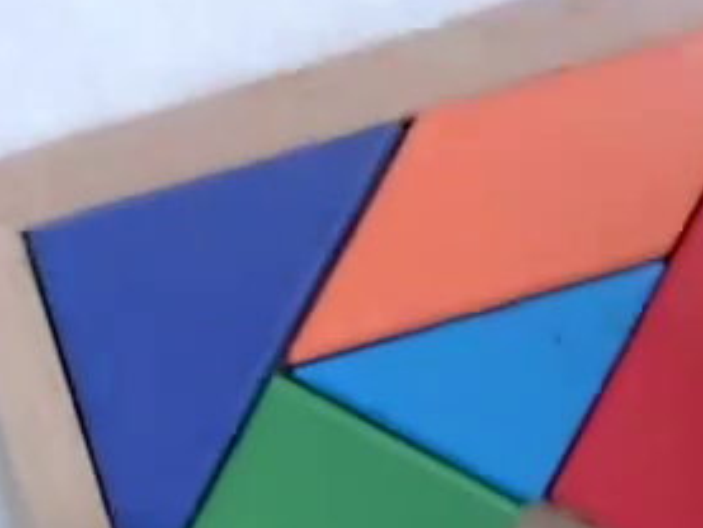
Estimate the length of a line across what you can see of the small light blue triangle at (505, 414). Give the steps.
True size ≈ 2.4 cm
Opposite edges: (477, 316), (530, 502)
Size in pixels = √((530 − 477)² + (502 − 316)²) = 193 px
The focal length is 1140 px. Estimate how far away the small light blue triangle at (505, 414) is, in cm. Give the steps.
Distance from the camera = focal length × true size ÷ size in pixels = 1140 × 2.4 ÷ 193 = 14.2 cm
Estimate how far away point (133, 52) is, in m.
0.15
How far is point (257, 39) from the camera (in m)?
0.15
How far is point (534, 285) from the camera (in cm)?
14.4
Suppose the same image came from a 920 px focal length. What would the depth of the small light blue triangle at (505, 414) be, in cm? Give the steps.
Distance from the camera = focal length × true size ÷ size in pixels = 920 × 2.4 ÷ 193 = 11.4 cm
